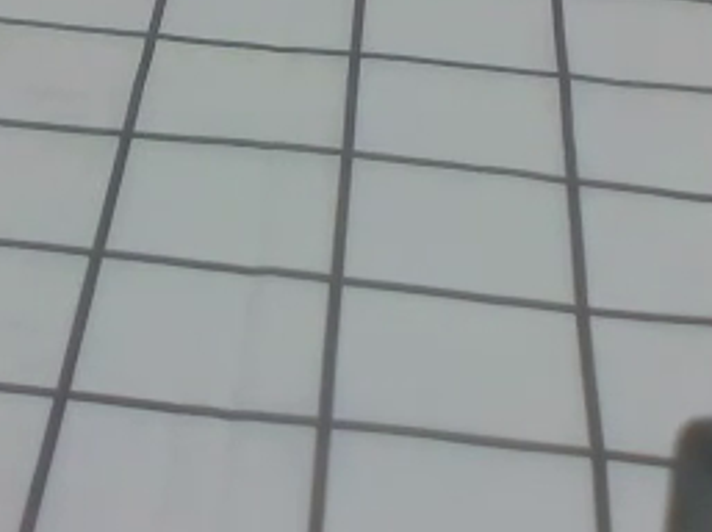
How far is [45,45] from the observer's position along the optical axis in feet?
1.269

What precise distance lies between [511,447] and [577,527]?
2.0 centimetres

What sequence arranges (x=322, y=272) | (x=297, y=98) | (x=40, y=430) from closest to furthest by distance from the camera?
1. (x=40, y=430)
2. (x=322, y=272)
3. (x=297, y=98)

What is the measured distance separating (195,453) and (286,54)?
0.128 metres

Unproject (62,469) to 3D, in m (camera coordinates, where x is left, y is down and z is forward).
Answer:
(0.051, 0.036, 0.291)

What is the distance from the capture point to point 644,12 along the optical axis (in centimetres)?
42.3

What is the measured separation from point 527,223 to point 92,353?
9.9cm

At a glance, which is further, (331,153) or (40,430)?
(331,153)

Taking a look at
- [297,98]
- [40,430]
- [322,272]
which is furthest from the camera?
[297,98]

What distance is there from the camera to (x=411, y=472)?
30.0 cm

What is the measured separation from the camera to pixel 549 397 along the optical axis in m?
0.318

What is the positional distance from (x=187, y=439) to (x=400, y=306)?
0.056 meters

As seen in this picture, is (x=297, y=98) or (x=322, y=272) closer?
(x=322, y=272)

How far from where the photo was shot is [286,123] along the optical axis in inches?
14.68

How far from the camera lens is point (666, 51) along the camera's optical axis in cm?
41.1

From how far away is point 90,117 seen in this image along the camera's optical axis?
36.7 centimetres

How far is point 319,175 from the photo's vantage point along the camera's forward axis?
0.360 meters

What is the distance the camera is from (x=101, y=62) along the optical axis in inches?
15.08

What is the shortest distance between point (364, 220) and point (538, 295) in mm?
39

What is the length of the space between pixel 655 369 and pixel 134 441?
101 mm

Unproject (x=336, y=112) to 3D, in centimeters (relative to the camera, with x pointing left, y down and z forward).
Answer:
(0.4, -3.5, 37.8)

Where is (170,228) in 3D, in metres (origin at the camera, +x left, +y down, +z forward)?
(0.038, -0.008, 0.342)
